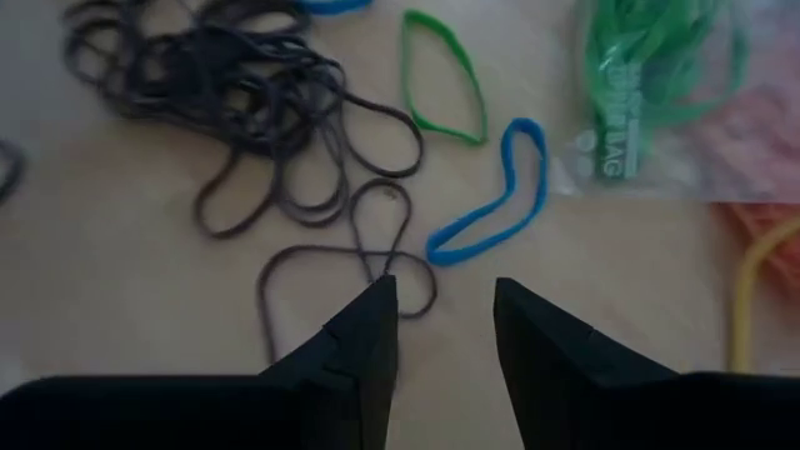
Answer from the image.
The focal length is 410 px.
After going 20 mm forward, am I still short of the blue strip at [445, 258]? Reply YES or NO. YES
